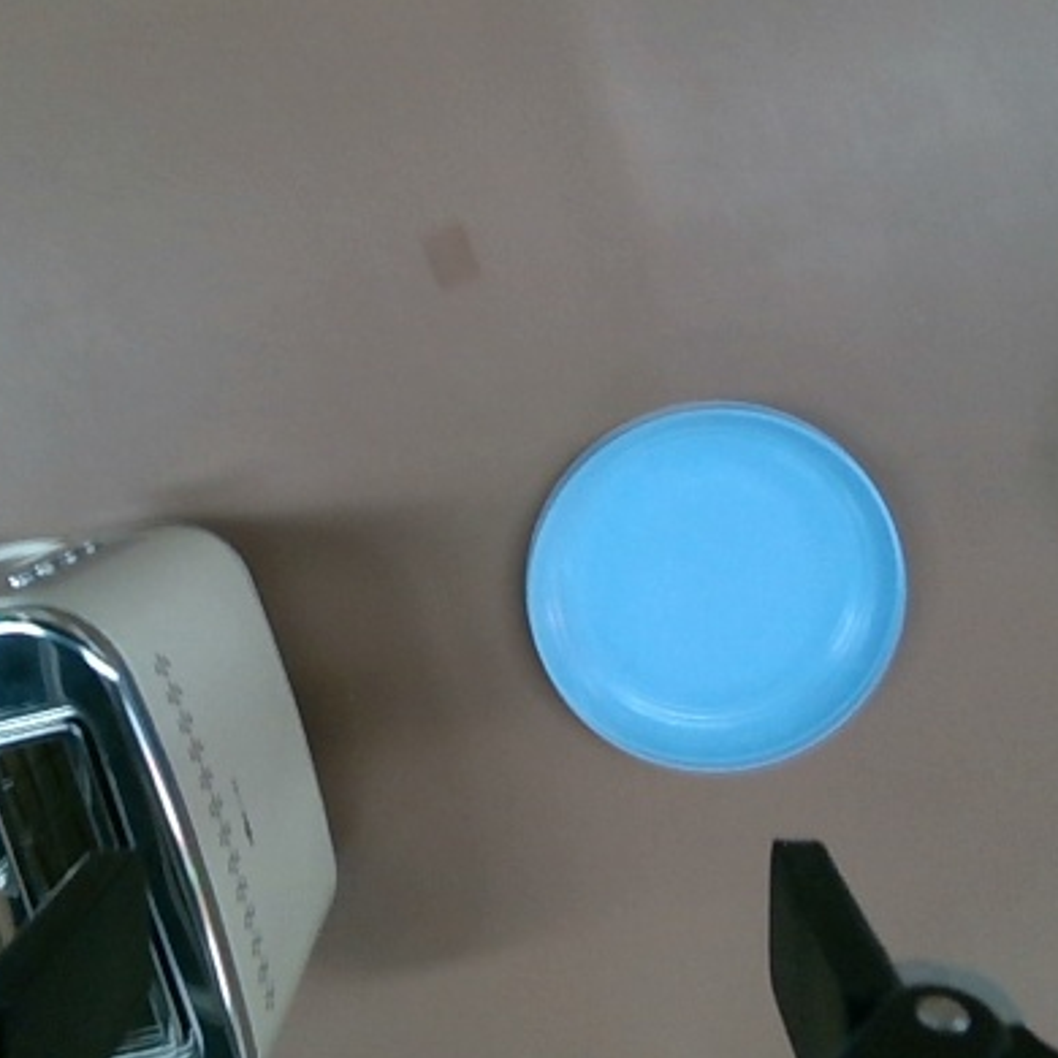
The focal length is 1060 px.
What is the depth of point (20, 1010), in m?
0.114
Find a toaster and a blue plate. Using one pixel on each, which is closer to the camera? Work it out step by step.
Toaster: pixel (85, 693), depth ≈ 40.5 cm
Blue plate: pixel (720, 590), depth ≈ 56.9 cm
Compare the depths: 40.5 < 56.9
Closer: toaster
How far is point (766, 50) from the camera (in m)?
0.538
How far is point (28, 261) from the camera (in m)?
0.564
